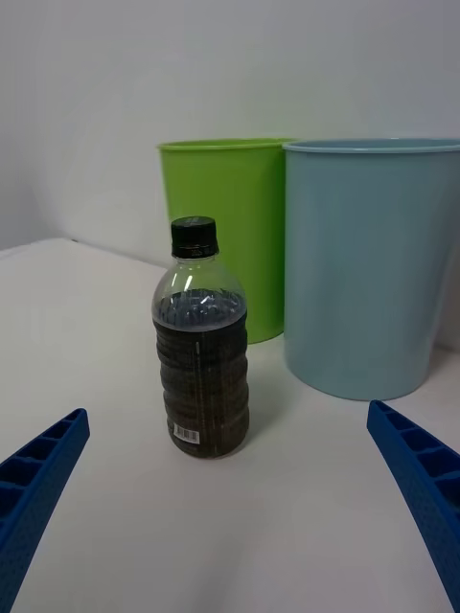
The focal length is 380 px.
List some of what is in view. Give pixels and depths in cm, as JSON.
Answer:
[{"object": "light blue bin", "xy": [370, 267], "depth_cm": 29.2}, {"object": "lime green bin", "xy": [224, 231], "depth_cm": 37.9}, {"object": "PET bottle", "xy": [199, 345], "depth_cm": 24.9}]

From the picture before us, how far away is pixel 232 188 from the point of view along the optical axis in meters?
0.36

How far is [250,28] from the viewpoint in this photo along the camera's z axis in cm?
43.3

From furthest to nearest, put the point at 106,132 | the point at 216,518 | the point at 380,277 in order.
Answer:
the point at 106,132 > the point at 380,277 > the point at 216,518

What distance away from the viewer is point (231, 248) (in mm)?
387

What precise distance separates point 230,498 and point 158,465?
2.55 inches

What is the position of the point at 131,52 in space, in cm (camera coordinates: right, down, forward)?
(-14.1, -38.6, 55.8)

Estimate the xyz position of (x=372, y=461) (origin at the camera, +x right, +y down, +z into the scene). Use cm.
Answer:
(11.4, 11.8, 29.2)

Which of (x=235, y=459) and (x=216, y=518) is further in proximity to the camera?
(x=235, y=459)

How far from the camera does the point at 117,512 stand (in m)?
0.26

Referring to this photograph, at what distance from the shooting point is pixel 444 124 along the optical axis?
350mm

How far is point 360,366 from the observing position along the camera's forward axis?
336 millimetres

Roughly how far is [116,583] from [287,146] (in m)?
0.33

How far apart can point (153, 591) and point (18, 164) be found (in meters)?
0.98

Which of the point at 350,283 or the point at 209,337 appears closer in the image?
the point at 209,337

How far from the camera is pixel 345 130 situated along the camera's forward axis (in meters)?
0.41

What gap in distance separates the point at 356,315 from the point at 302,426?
10.7 centimetres

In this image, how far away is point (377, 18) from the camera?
35.5 centimetres
